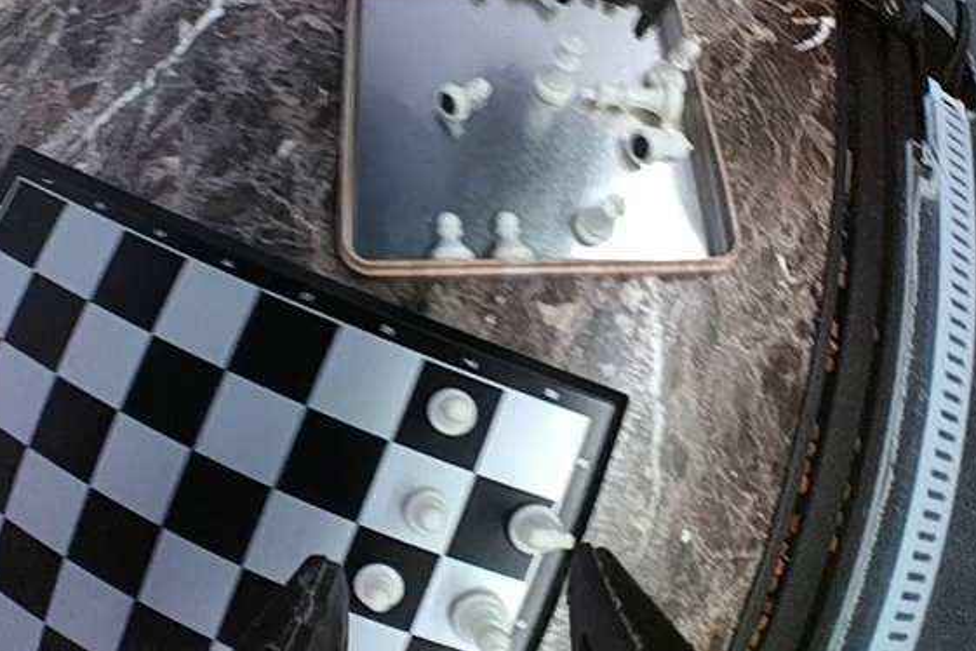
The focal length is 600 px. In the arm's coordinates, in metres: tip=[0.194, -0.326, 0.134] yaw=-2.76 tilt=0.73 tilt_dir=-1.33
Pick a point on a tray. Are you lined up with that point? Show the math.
Tray: pixel (421, 35)
Spot straight below the gripper: (421, 513)
Error right in the image: about 0.002 m
Error up in the image: about 0.206 m
Image right, in the arm's axes = (cos(yaw), sin(yaw)) = (cos(-2.76), sin(-2.76)) = (-0.928, -0.372)
Image up, in the arm's axes = (-sin(yaw), cos(yaw)) = (0.372, -0.928)
Move = error right * image right + error up * image up = 0.002 * (-0.928, -0.372) + 0.206 * (0.372, -0.928) = (0.075, -0.192) m
New position = tip + move = (0.194, -0.326) + (0.075, -0.192) = (0.269, -0.518) m
Length of the move = sqrt(0.075^2 + (-0.192)^2) = 0.206 m
Lined up (within 0.02 m)? 0.206 >= 0.02, so no
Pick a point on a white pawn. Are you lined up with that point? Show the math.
White pawn: pixel (449, 227)
Spot straight below the gripper: (421, 513)
Error right in the image: about 0.013 m
Error up in the image: about 0.107 m
Image right, in the arm's axes = (cos(yaw), sin(yaw)) = (cos(-2.76), sin(-2.76)) = (-0.928, -0.372)
Image up, in the arm's axes = (-sin(yaw), cos(yaw)) = (0.372, -0.928)
Move = error right * image right + error up * image up = 0.013 * (-0.928, -0.372) + 0.107 * (0.372, -0.928) = (0.028, -0.104) m
New position = tip + move = (0.194, -0.326) + (0.028, -0.104) = (0.222, -0.430) m
Length of the move = sqrt(0.028^2 + (-0.104)^2) = 0.108 m
Lined up (within 0.02 m)? 0.108 >= 0.02, so no
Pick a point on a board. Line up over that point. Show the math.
Board: pixel (164, 416)
Spot straight below the gripper: (421, 513)
Error right in the image: about -0.092 m
Error up in the image: about 0.031 m
Image right, in the arm's axes = (cos(yaw), sin(yaw)) = (cos(-2.76), sin(-2.76)) = (-0.928, -0.372)
Image up, in the arm's axes = (-sin(yaw), cos(yaw)) = (0.372, -0.928)
Move = error right * image right + error up * image up = -0.092 * (-0.928, -0.372) + 0.031 * (0.372, -0.928) = (0.097, 0.005) m
New position = tip + move = (0.194, -0.326) + (0.097, 0.005) = (0.291, -0.321) m
Length of the move = sqrt(0.097^2 + 0.005^2) = 0.097 m
Already lined up (within 0.02 m)? 0.097 >= 0.02, so no
